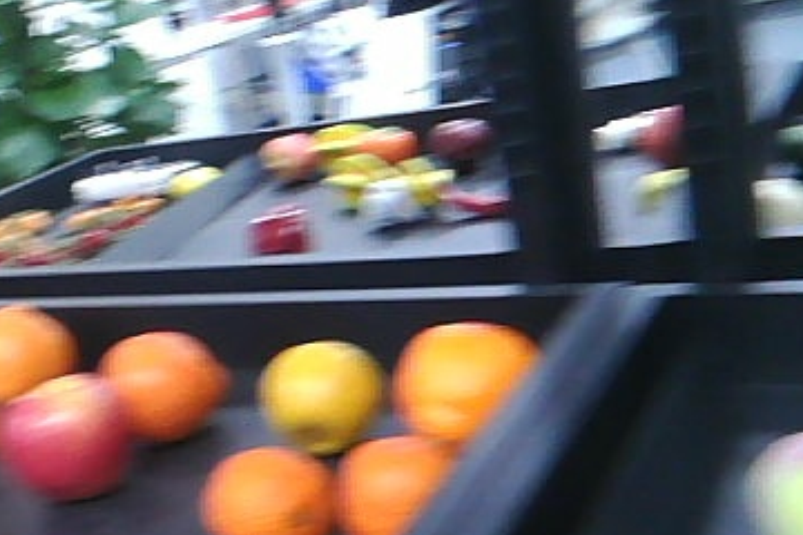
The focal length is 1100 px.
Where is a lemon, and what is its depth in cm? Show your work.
Position in the image: (322, 391)
Edges: (281, 434), (364, 351)
Apparent span = √((364 − 281)² + (434 − 351)²) = 117 px
Actual span ≈ 8.7 cm
Depth = focal length × actual span / apparent span = 1100 × 8.7 / 117 = 81.8 cm
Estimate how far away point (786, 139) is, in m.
1.198
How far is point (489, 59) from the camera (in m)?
0.814
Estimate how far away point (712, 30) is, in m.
0.736
